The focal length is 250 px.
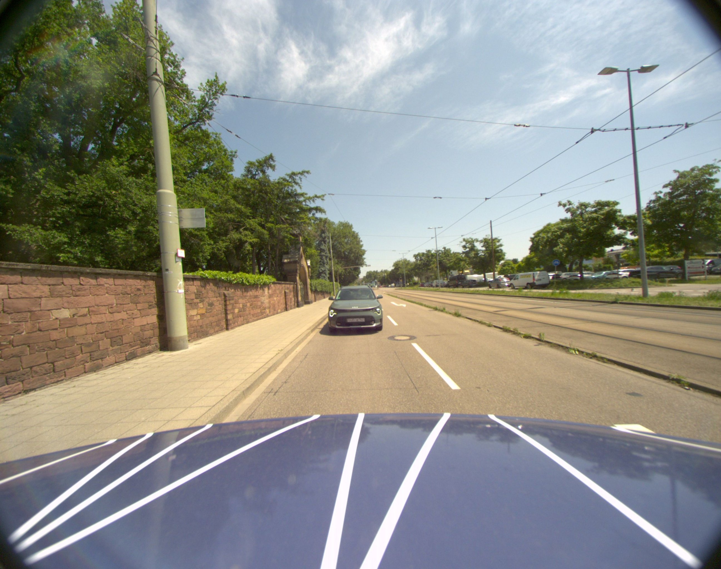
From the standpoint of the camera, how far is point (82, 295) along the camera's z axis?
4.64 meters

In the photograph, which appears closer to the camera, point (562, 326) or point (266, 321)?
point (562, 326)

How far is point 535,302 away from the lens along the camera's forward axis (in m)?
15.2

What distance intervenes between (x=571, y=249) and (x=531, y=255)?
38.0 meters

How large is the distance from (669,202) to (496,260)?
2292 cm

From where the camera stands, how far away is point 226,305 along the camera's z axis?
30.1 ft

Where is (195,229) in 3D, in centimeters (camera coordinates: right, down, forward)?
(-427, -150, 651)

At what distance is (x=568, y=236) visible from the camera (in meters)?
28.8

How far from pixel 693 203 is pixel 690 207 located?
0.52 meters

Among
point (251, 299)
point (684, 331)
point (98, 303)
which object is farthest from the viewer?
point (251, 299)

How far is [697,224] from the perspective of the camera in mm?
22414

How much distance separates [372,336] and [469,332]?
3.18 m

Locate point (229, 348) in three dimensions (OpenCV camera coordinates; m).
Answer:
(-3.62, 1.68, 6.91)

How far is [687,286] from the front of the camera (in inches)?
745

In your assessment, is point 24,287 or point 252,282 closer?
point 24,287

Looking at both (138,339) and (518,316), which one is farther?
(518,316)

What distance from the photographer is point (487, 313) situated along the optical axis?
1215cm

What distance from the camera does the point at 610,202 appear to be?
23652 millimetres

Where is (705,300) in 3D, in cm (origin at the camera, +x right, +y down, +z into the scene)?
(1239, 48, 913)

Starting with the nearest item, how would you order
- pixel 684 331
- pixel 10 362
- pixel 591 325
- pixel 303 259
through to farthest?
pixel 10 362
pixel 684 331
pixel 591 325
pixel 303 259

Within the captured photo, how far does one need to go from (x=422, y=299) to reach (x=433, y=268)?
52256mm

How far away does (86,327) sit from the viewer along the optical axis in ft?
15.3

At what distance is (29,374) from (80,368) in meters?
0.71
